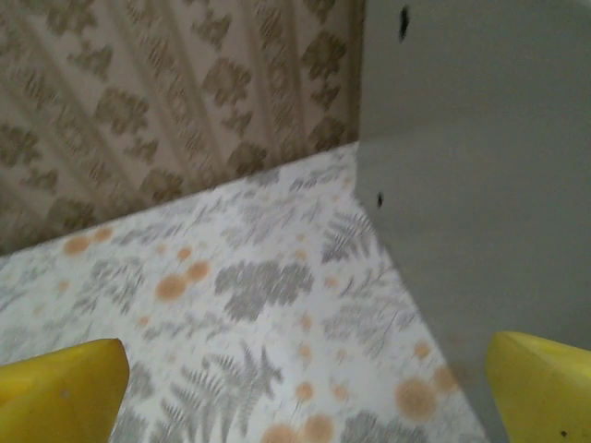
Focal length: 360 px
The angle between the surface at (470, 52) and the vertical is 0 degrees.
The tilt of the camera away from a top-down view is 38 degrees.
